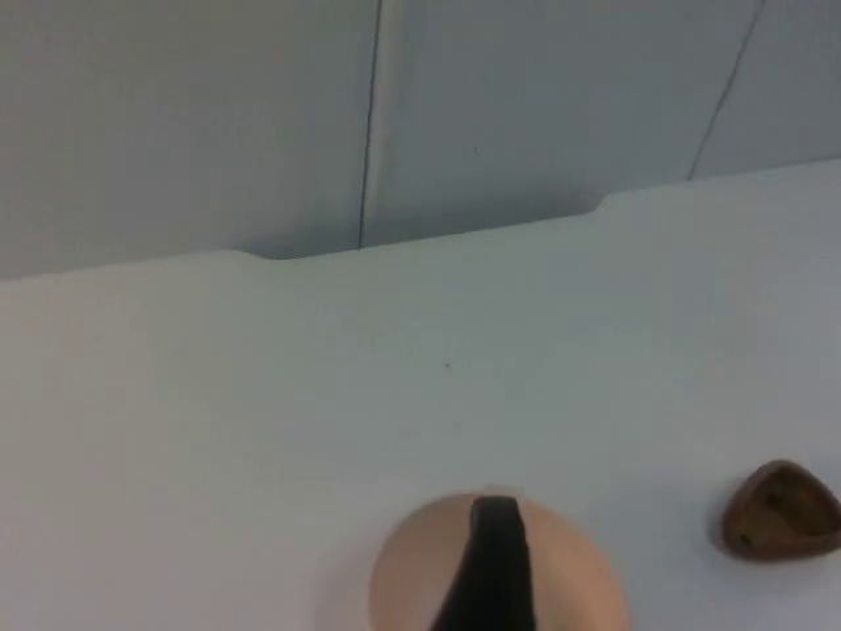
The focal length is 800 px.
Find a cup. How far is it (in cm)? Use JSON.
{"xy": [782, 509], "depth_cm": 59.8}
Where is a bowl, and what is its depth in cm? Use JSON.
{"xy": [576, 579], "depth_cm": 49.3}
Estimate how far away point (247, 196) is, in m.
0.712
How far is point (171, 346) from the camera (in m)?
0.651
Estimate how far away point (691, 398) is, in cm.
67.6
